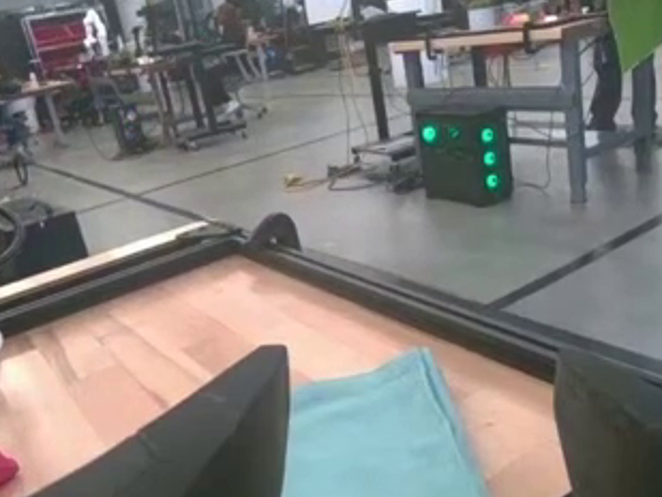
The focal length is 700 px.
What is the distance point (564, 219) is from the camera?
3180mm

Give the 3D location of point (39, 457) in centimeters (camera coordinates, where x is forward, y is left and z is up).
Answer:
(48.5, 20.1, -14.5)

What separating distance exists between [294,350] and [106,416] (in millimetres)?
154

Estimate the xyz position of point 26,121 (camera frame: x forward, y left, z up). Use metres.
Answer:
(4.586, 1.948, 0.815)

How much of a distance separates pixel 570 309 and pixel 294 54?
10.007ft

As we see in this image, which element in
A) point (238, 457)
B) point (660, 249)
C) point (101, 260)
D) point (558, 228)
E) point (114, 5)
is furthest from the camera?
point (114, 5)

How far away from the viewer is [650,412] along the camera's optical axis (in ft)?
0.26

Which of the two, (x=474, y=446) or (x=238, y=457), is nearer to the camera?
(x=238, y=457)

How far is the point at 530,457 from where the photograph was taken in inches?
15.18

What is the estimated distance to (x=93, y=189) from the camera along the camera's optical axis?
427.5 centimetres

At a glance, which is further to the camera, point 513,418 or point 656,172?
point 656,172

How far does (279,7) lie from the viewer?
4.70 meters

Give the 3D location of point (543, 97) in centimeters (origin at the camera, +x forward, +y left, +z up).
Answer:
(334.3, -103.0, 72.8)

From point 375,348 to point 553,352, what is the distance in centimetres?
14.8

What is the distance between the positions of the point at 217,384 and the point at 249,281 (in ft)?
2.19

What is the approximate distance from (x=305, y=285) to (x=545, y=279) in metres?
2.08

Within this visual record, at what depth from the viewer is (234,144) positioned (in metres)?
4.83

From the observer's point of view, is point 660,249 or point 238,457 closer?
point 238,457

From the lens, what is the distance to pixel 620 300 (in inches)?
93.18

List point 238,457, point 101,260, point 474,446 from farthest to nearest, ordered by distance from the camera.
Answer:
point 101,260 → point 474,446 → point 238,457

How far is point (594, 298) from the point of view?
2.42m

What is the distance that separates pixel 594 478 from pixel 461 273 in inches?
108.63

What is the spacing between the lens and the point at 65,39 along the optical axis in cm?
460.1
